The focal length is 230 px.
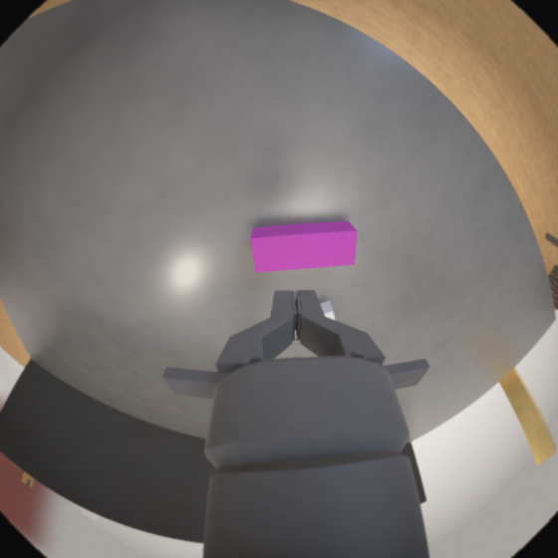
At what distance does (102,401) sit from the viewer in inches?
21.11

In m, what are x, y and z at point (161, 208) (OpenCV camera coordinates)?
(-0.129, -0.077, 0.217)

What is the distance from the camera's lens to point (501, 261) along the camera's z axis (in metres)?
0.261

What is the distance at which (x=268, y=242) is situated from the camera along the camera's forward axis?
21.2cm

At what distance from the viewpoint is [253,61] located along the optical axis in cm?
13.8

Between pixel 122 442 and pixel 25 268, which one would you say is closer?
pixel 25 268

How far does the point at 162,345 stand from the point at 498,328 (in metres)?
0.757

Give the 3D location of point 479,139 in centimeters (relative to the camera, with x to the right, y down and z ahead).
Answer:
(25.2, -17.6, 16.2)

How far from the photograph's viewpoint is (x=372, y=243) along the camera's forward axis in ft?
0.809

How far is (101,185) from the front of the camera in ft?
0.633

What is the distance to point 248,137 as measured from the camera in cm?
18.2

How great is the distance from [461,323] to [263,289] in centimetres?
39.4

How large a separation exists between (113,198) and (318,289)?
27.9cm

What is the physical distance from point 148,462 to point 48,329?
518 mm

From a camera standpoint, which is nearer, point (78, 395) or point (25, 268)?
point (25, 268)

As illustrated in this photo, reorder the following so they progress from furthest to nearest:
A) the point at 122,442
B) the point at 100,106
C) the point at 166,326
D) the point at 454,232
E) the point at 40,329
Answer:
1. the point at 122,442
2. the point at 40,329
3. the point at 166,326
4. the point at 454,232
5. the point at 100,106

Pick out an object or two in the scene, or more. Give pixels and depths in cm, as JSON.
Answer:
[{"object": "block", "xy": [304, 246], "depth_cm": 21.5}]

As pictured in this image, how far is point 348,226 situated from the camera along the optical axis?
8.57 inches
